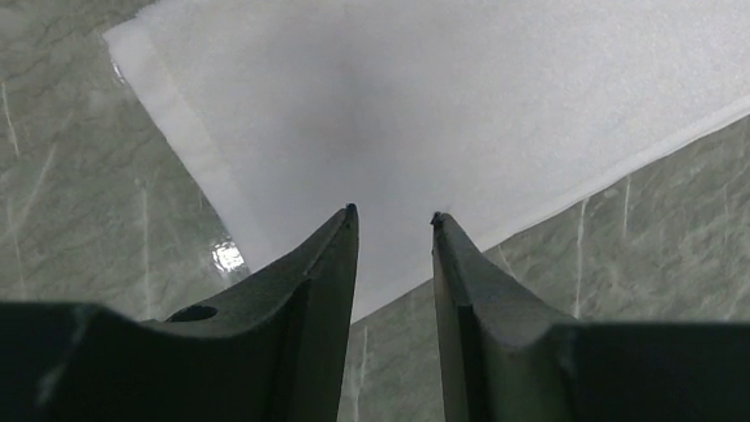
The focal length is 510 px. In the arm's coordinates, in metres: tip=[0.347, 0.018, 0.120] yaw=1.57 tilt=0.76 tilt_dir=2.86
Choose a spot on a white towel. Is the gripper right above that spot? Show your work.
White towel: at (487, 44)
Where the gripper would land: (350, 164)
Offset right in the image ~ 0.068 m
Offset up in the image ~ 0.059 m
Image right, in the arm's axes = (cos(yaw), sin(yaw)) = (cos(1.57), sin(1.57)) = (0.001, 1.000)
Image up, in the arm's axes = (-sin(yaw), cos(yaw)) = (-1.000, 0.001)
Move = offset right * image right + offset up * image up = 0.068 * (0.001, 1.000) + 0.059 * (-1.000, 0.001) = (-0.059, 0.068) m
Goal = tip + move = (0.347, 0.018) + (-0.059, 0.068) = (0.288, 0.086) m
Distance to move = sqrt((-0.059)**2 + 0.068**2) = 0.090 m
Lined up (within 0.02 m)? 0.090 >= 0.02, so no
